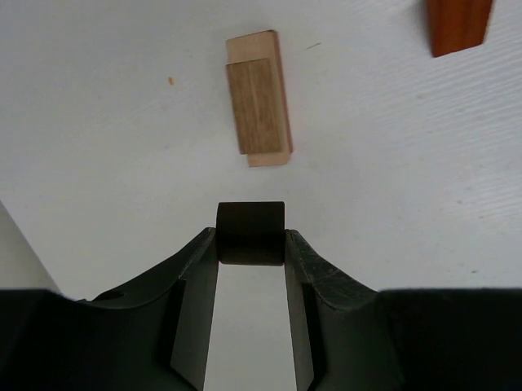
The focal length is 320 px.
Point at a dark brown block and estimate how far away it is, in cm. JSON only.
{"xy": [250, 231], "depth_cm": 13.9}
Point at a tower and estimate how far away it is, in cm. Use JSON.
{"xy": [259, 98], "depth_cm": 20.6}
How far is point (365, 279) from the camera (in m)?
0.283
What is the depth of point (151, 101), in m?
0.275
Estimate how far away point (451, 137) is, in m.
0.223
